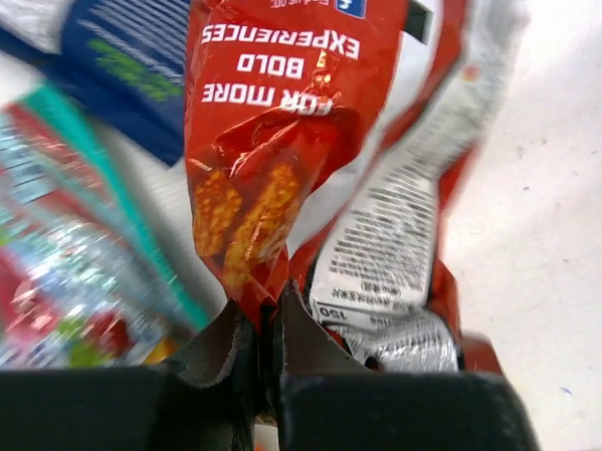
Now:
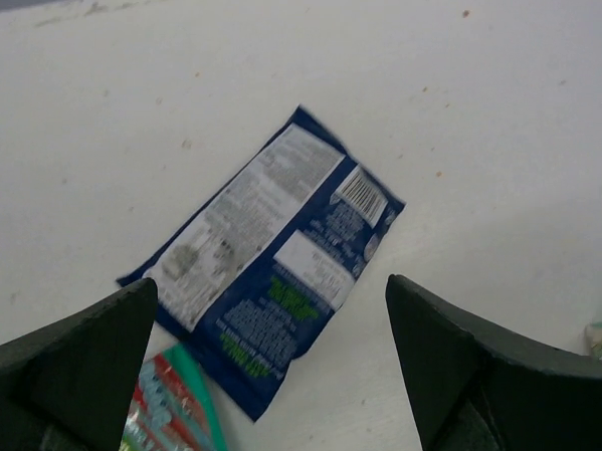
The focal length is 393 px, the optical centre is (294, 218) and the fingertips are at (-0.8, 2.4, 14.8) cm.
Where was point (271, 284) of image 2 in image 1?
out of view
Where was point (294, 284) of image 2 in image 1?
out of view
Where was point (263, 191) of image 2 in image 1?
out of view
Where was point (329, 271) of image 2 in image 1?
out of view
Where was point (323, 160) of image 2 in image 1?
out of view
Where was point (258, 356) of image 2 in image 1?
[158, 66]
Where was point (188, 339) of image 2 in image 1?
[51, 65]
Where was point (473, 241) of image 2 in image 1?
out of view
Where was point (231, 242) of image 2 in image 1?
out of view
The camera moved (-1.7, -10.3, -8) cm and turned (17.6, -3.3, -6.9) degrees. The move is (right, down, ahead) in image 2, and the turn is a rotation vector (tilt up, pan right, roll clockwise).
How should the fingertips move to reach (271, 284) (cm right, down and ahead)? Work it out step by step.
In image 1: out of view, so can't triangulate
Estimated depth ≈ 26.2 cm
Right of the camera = (x − centre x) × depth ÷ focal length = (271 − 294) × 26.2 ÷ 393 = -1.5 cm
Down from the camera = (y − centre y) × depth ÷ focal length = (284 − 218) × 26.2 ÷ 393 = 4.4 cm
From the fingertips = (right, down, depth) − fingertips = (-1.5, 4.4, 26.2) − (-0.8, 2.4, 14.8) = (-0.7, 2.0, 11.4) cm
Is that point where the fingertips would close? no
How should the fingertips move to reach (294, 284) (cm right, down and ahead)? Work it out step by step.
In image 1: out of view, so can't triangulate
Estimated depth ≈ 26.2 cm
Right of the camera = (x − centre x) × depth ÷ focal length = (294 − 294) × 26.2 ÷ 393 = 0.0 cm
Down from the camera = (y − centre y) × depth ÷ focal length = (284 − 218) × 26.2 ÷ 393 = 4.4 cm
From the fingertips = (right, down, depth) − fingertips = (0.0, 4.4, 26.2) − (-0.8, 2.4, 14.8) = (0.8, 2.0, 11.4) cm
Is that point where the fingertips would close? no
